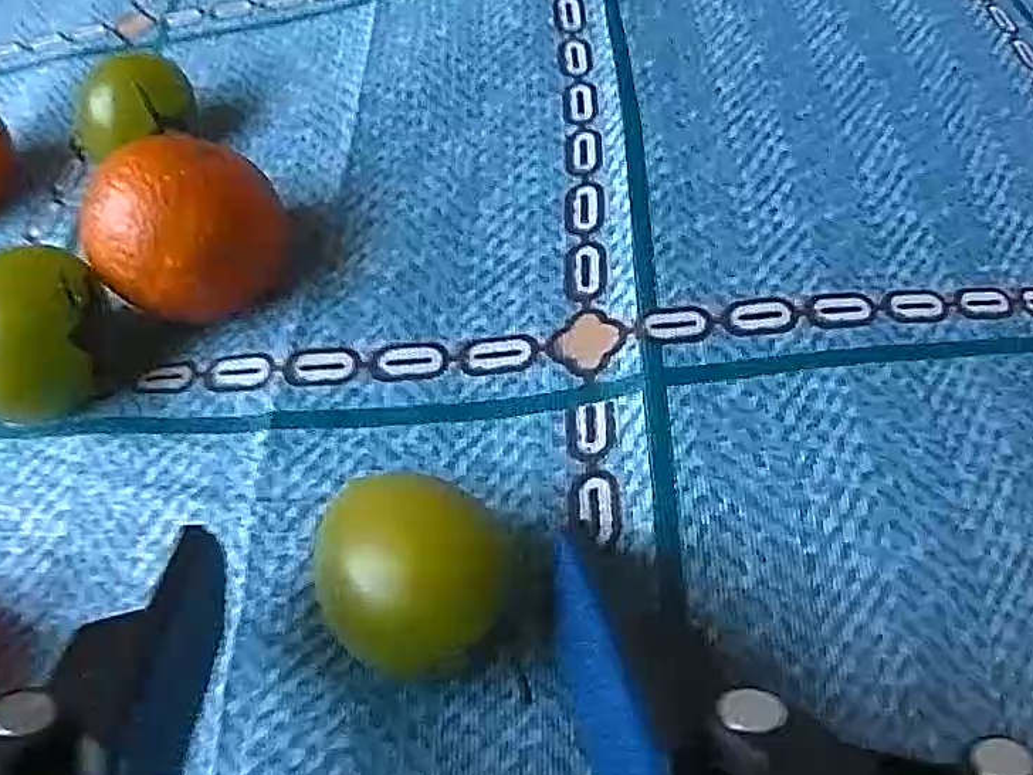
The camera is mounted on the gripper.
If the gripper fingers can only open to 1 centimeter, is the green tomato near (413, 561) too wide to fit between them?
yes
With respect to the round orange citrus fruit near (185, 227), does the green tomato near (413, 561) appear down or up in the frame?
down
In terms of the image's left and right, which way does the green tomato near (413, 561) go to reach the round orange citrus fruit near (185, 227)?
left
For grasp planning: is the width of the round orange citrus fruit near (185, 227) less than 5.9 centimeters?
yes
